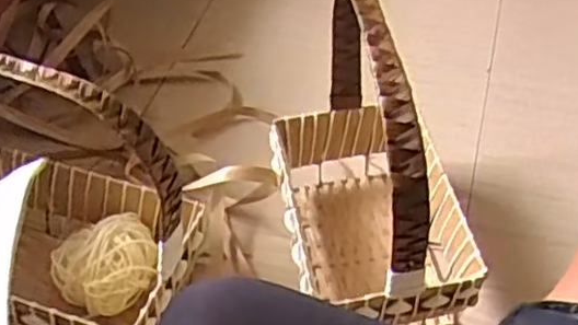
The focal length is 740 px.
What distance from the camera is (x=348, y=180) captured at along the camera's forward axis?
1.31 m

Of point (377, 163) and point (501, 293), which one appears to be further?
point (377, 163)

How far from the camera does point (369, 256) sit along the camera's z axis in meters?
1.18

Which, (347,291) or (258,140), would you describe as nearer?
(347,291)

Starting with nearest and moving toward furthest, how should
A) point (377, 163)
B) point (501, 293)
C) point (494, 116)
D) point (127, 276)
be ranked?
point (127, 276) → point (501, 293) → point (377, 163) → point (494, 116)

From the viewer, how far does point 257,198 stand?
122.6cm

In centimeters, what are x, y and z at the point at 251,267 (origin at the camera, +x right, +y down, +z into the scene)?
(-6.0, 16.6, 117.6)

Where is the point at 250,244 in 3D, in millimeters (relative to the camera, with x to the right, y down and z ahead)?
(-63, 134, 1212)

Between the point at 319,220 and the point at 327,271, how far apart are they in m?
0.10

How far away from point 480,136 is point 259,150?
1.407 feet

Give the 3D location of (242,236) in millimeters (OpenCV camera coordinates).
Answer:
(-76, 122, 1219)

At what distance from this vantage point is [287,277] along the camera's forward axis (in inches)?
46.45

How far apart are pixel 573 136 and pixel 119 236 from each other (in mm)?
893

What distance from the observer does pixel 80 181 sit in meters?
1.10

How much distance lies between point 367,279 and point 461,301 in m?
0.20

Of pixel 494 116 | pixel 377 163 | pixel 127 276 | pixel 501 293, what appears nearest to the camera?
pixel 127 276

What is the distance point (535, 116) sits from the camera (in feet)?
4.76

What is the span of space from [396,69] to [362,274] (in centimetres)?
44.1

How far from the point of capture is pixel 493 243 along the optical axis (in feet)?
3.85

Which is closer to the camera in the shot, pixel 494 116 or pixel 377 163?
pixel 377 163

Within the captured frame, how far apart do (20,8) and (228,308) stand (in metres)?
1.26

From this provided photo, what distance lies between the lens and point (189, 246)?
3.357ft

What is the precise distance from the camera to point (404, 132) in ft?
2.55
